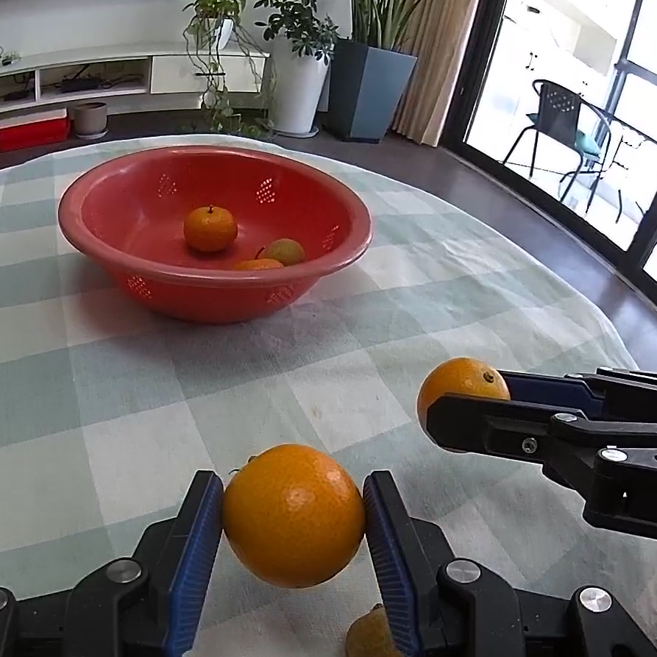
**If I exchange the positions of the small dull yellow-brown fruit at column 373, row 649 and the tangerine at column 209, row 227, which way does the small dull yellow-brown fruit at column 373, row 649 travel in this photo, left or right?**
left

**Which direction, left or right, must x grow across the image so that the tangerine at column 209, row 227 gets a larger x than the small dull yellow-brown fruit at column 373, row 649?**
left

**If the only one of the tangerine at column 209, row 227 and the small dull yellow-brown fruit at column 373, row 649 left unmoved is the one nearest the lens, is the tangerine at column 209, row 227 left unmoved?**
no

